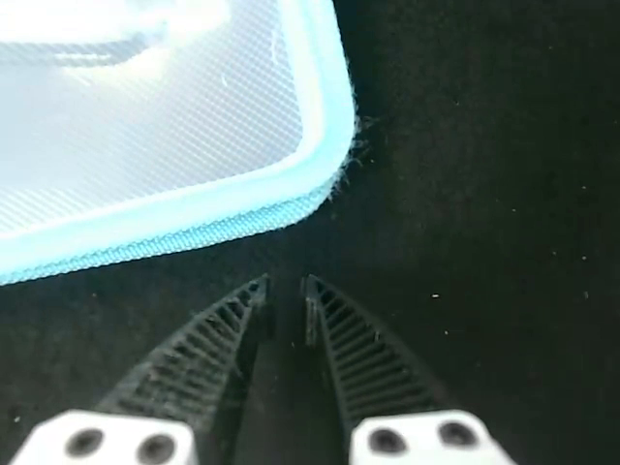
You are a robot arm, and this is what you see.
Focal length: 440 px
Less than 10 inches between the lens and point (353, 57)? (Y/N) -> Y
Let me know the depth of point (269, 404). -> 6.0 inches
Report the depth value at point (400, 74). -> 6.2 inches
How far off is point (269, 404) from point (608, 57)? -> 6.8 inches
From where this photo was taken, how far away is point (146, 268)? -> 6.1 inches
